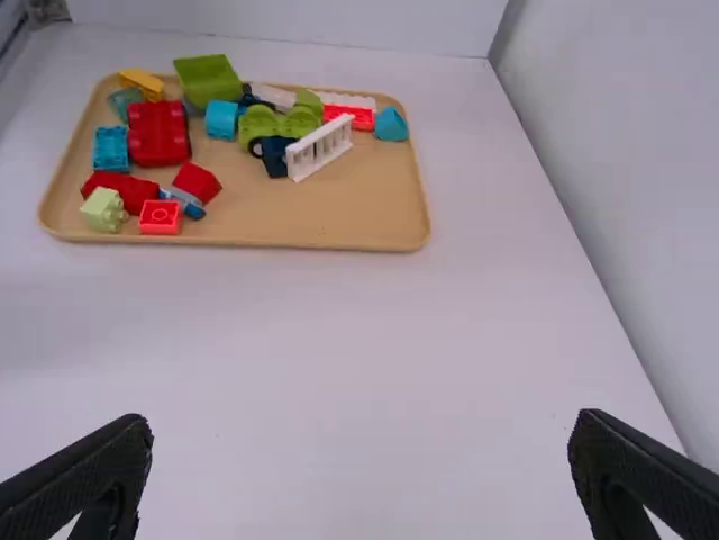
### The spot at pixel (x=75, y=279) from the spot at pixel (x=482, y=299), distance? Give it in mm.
374

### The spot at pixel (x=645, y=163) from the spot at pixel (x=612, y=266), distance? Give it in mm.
112

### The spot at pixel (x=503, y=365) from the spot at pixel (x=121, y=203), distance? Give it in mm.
381

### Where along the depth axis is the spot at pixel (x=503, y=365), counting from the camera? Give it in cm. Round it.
40

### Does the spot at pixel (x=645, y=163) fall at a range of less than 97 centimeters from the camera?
yes

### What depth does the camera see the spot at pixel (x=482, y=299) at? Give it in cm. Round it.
44

